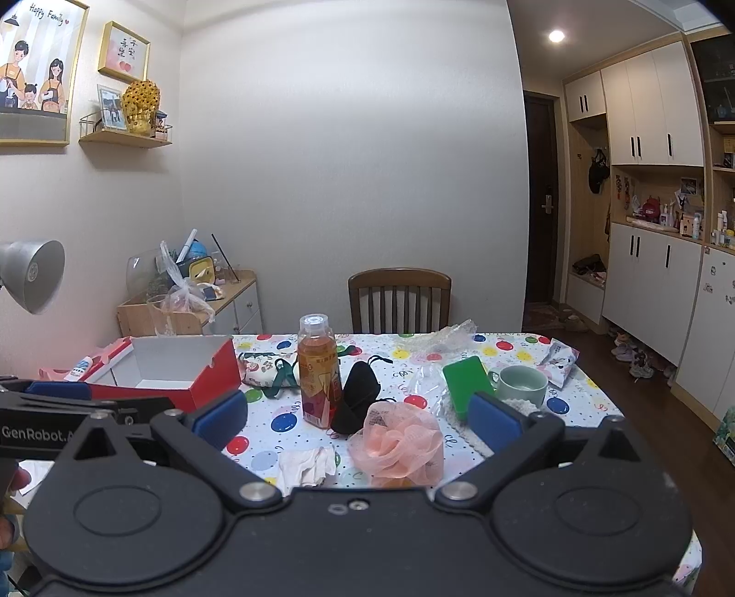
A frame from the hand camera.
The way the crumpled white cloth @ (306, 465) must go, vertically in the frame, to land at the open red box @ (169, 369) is up.
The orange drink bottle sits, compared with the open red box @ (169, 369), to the right in the photo.
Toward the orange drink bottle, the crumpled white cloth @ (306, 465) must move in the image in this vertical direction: up.
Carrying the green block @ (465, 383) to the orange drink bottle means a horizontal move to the left in the frame.
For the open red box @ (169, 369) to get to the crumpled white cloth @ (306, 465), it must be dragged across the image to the right.
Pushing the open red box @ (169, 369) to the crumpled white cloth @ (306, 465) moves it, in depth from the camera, closer
